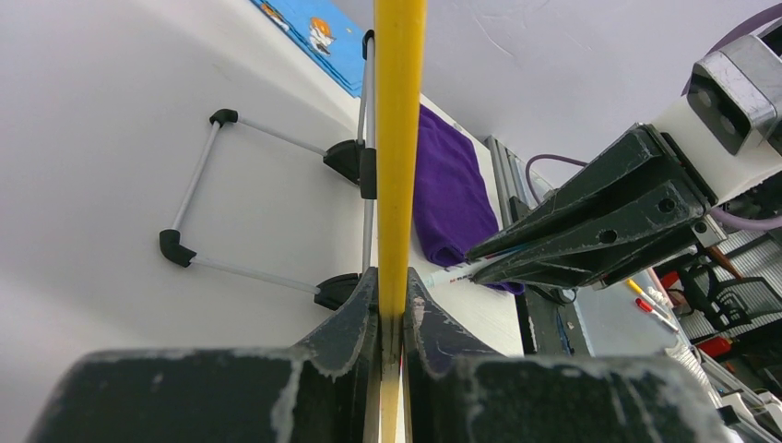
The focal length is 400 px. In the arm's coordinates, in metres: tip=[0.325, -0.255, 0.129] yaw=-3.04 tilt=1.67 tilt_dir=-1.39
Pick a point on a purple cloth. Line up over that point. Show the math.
Purple cloth: at (455, 221)
Spot straight below the gripper: (262, 391)
Offset right in the picture: about 0.167 m
Offset up in the picture: about 0.233 m
Picture right, in the arm's axes = (cos(yaw), sin(yaw)) = (cos(-3.04), sin(-3.04)) = (-0.995, -0.101)
Picture up, in the arm's axes = (-sin(yaw), cos(yaw)) = (0.101, -0.995)
Move = offset right * picture right + offset up * picture up = 0.167 * (-0.995, -0.101) + 0.233 * (0.101, -0.995) = (-0.143, -0.249) m
Goal = tip + move = (0.325, -0.255) + (-0.143, -0.249) = (0.182, -0.504) m
Distance to move = sqrt((-0.143)^2 + (-0.249)^2) = 0.287 m
Lined up before the move (within 0.02 m)? 0.287 >= 0.02, so no
